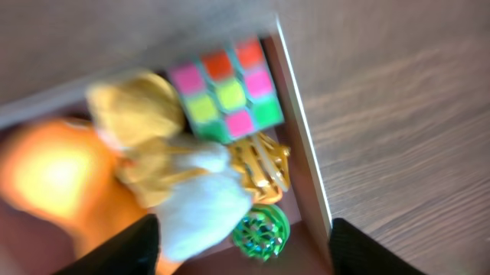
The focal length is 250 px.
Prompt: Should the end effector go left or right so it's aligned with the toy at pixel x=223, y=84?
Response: left

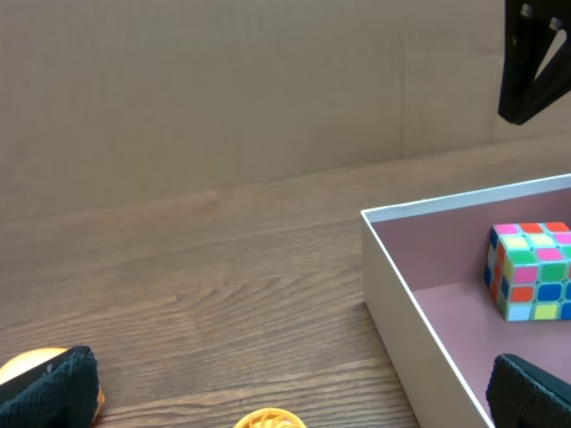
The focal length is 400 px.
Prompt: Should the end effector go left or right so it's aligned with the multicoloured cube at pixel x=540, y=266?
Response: right

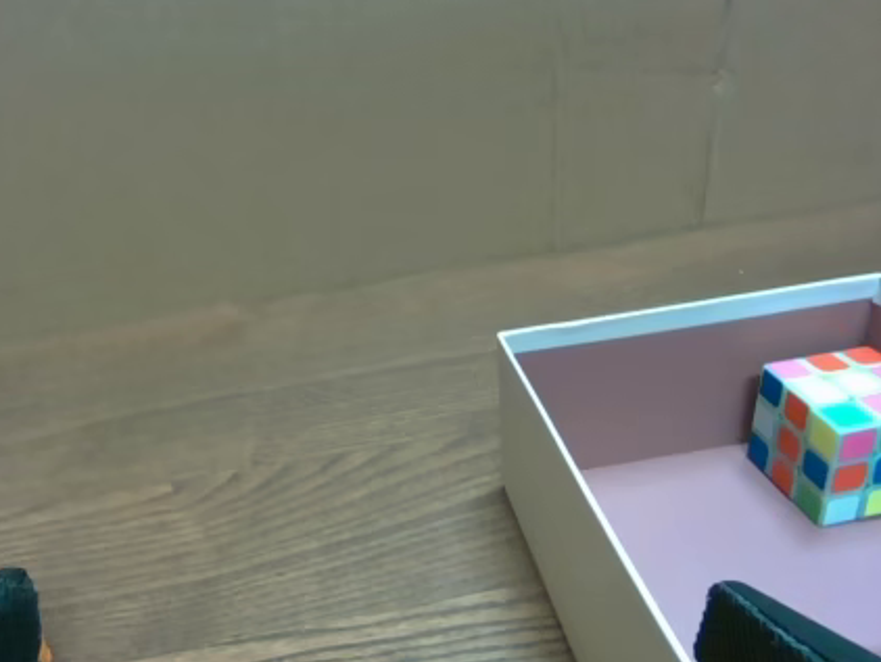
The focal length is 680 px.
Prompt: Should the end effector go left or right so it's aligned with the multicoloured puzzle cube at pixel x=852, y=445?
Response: right

